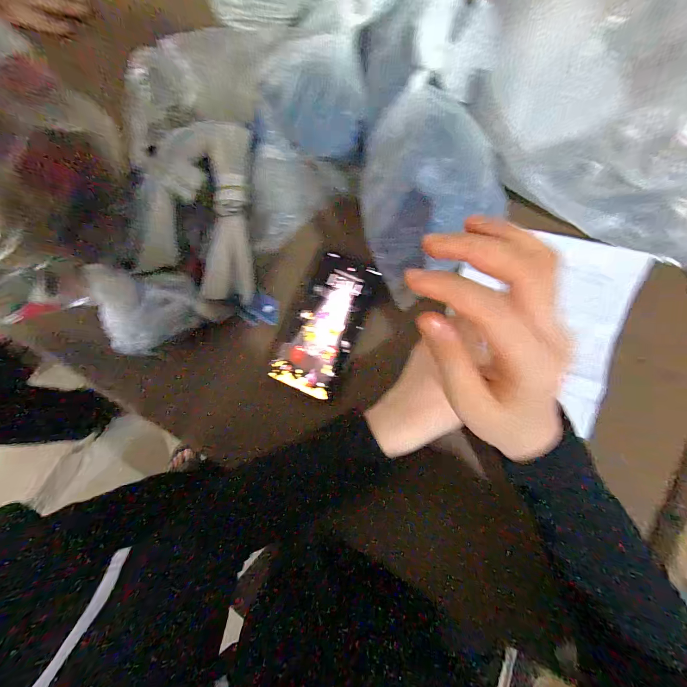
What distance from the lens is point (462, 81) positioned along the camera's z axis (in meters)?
0.251

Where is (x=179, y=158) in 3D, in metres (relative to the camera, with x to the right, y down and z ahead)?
(-0.167, -0.189, 0.321)

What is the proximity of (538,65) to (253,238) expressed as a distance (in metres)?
0.283

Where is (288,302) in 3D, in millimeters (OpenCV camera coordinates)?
(-61, -45, 349)

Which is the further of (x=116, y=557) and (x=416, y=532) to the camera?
(x=416, y=532)

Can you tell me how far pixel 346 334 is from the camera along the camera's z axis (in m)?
0.341

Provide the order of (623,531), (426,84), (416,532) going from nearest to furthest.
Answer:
1. (623,531)
2. (426,84)
3. (416,532)

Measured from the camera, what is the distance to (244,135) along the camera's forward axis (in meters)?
0.338

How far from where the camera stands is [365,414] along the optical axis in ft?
0.945

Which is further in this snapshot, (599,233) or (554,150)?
(599,233)

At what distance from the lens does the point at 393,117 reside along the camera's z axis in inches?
11.09

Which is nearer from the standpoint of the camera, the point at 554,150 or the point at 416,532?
the point at 554,150

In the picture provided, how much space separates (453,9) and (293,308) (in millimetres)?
280

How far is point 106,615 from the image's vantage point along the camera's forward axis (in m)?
0.212

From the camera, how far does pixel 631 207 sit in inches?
11.42

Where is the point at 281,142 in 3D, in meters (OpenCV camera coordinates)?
(-0.067, -0.215, 0.336)

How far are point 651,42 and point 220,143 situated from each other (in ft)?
1.183

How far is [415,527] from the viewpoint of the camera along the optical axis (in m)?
0.303

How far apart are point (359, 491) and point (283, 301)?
0.216 metres

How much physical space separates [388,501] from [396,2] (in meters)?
0.437

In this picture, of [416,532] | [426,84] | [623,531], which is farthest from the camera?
[416,532]

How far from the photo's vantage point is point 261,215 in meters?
0.340
